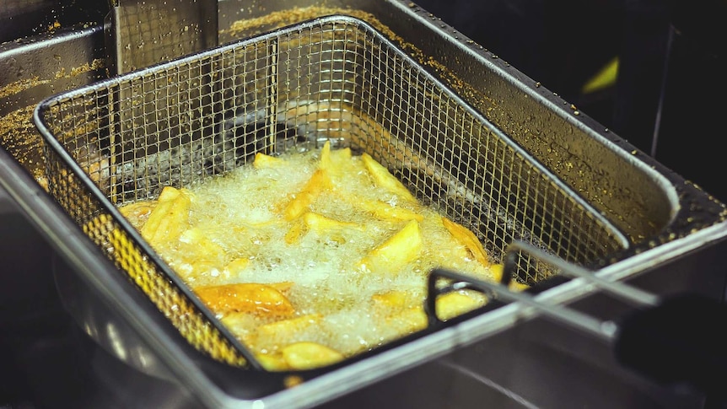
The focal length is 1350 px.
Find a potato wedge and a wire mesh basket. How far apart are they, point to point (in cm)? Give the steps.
Potato wedge: at (245, 299), depth ≈ 59.7 cm
Wire mesh basket: at (284, 117), depth ≈ 72.1 cm
Gap in the image plane ≈ 8.9 cm
Depth gap = 72.1 − 59.7 = 12.4 cm
Distance = √(gap in the image plane² + depth gap²) = √(8.9² + 12.4²) = 15.3 cm
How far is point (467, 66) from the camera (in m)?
0.67
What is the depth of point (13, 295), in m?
0.61
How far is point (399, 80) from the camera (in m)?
0.71
